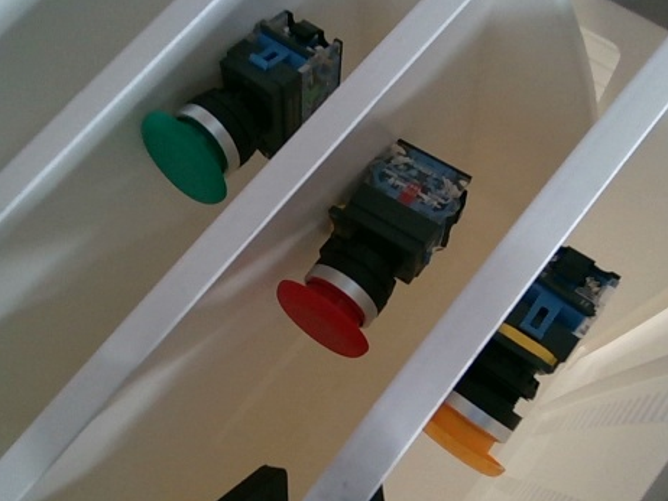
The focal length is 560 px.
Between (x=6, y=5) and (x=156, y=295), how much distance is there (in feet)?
0.443

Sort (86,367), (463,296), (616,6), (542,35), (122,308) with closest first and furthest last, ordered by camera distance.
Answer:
1. (463,296)
2. (86,367)
3. (616,6)
4. (542,35)
5. (122,308)

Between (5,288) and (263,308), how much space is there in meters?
0.088

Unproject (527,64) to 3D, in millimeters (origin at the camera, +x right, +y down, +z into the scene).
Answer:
(74, -71, 214)

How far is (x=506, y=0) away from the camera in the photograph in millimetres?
193

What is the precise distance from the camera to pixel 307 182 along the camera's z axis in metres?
0.166

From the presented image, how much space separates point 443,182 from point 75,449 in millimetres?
148

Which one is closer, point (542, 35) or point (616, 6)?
point (616, 6)

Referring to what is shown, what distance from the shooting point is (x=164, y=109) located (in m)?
0.204

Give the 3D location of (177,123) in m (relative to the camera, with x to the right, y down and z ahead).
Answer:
(-0.054, -0.044, 0.198)

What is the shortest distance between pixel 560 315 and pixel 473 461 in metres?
0.057

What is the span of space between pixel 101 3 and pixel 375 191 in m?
0.137

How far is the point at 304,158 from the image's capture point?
0.541 ft

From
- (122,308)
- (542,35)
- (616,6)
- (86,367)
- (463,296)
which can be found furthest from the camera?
(122,308)

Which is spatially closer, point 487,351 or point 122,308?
point 487,351

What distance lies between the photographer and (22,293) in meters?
0.199

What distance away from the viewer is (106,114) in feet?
0.604

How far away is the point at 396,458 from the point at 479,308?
0.127ft

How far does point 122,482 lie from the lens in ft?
0.633

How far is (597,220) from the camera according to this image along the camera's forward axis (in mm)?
251

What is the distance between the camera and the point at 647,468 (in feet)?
0.462

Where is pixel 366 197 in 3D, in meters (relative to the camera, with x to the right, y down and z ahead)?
(0.012, -0.019, 0.203)

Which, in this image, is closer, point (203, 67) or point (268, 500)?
point (268, 500)
